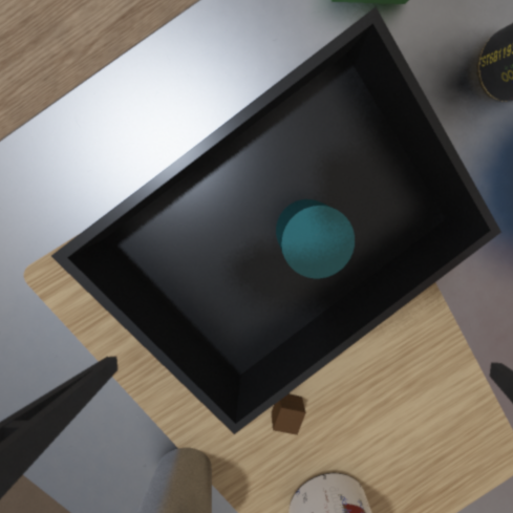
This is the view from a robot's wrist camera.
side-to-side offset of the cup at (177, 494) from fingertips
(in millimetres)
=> Left by 92 millimetres.
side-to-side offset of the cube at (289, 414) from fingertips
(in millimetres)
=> Left by 13 millimetres.
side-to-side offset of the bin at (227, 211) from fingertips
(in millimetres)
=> Left by 58 millimetres.
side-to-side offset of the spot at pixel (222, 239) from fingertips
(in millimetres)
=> Left by 62 millimetres.
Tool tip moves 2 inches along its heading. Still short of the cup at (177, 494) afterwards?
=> Yep.
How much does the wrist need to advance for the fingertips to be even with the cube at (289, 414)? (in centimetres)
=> 16.9 centimetres.
